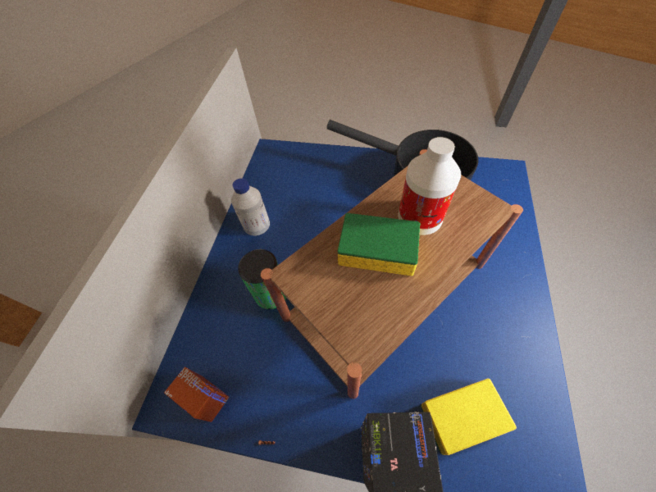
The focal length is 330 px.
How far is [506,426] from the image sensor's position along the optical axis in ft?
1.554

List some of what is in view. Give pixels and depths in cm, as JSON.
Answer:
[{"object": "can", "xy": [253, 278], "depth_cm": 53.1}, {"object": "bottle", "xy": [430, 186], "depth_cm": 40.8}, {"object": "box", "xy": [196, 395], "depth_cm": 48.6}, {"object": "sponge", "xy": [467, 416], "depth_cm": 48.3}]

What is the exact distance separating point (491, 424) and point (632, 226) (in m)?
1.840

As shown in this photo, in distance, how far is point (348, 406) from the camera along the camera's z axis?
0.532m

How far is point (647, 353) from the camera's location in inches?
53.33

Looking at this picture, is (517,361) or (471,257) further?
(471,257)

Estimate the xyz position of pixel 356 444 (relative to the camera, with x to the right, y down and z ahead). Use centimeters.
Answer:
(4.4, 30.6, 50.4)

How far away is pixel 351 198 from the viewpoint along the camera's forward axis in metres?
0.770

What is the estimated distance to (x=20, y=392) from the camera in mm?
348

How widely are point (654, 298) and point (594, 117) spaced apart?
1.310 metres

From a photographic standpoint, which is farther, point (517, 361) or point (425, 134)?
point (425, 134)

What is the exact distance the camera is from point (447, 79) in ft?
8.113

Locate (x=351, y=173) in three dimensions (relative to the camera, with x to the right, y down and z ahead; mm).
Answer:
(58, -181, 813)

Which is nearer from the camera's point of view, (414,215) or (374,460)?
(374,460)

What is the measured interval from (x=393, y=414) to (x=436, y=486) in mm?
67

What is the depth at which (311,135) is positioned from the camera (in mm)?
2208

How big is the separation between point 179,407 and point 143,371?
86mm

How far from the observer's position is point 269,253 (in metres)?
0.555
